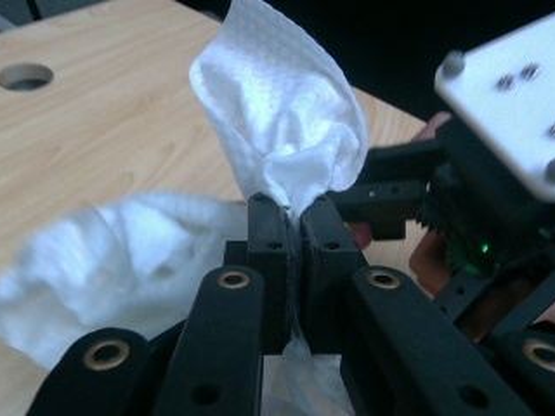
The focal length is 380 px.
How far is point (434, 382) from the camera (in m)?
0.049
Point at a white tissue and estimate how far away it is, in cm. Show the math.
Location: (267, 80)
Endpoints: (218, 132), (342, 74)
Apparent span = √((342 − 218)² + (132 − 74)²) = 137 px
Actual span ≈ 4.2 cm
Depth = focal length × actual span / apparent span = 380 × 4.2 / 137 = 11.6 cm
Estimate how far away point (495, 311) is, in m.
0.147
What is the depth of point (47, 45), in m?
0.397
